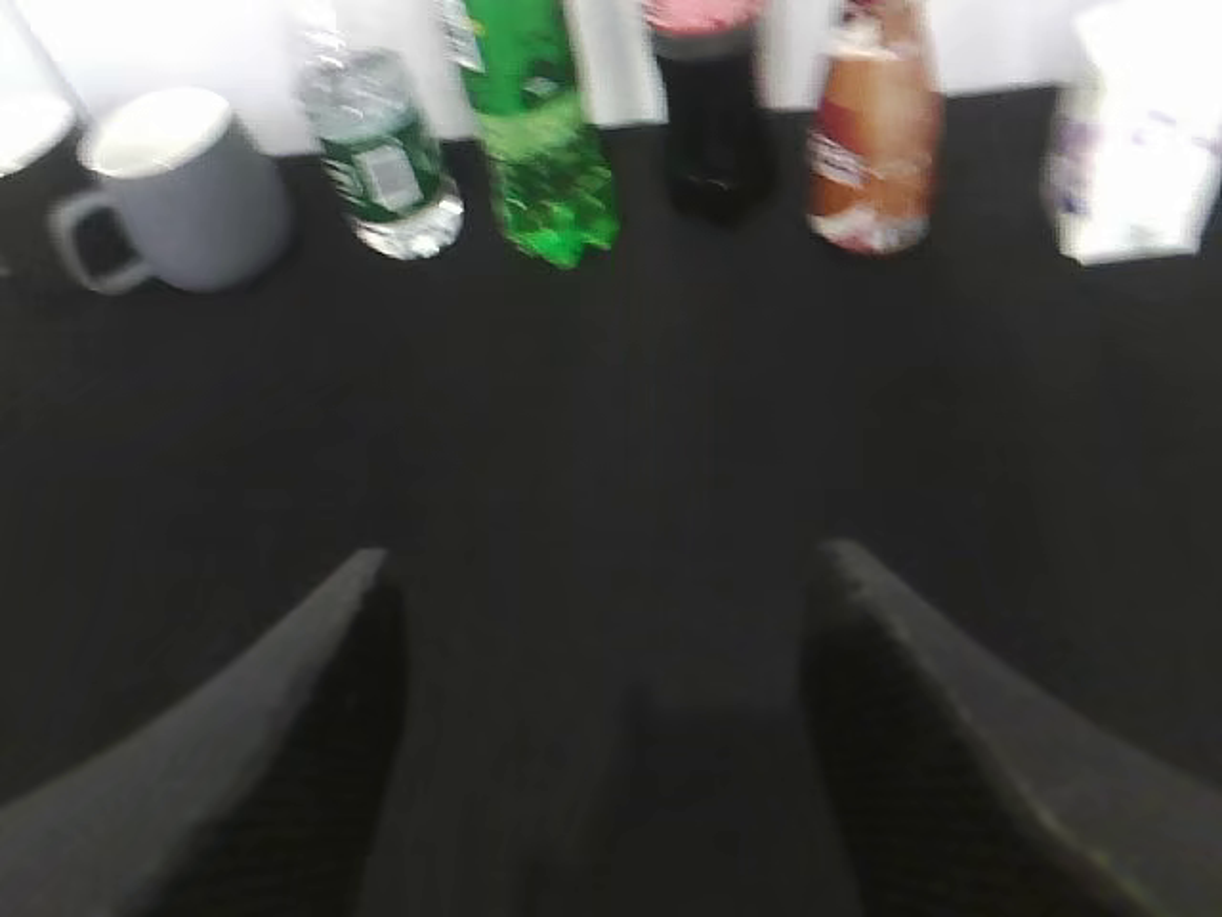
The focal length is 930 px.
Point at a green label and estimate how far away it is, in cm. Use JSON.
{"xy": [388, 172], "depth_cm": 48.8}
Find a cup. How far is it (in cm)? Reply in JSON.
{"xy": [197, 199], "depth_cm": 49.2}
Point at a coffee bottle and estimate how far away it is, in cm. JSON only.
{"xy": [875, 132], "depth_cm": 39.8}
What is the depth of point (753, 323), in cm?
43.3
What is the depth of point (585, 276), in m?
0.48
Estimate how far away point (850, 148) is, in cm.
40.8
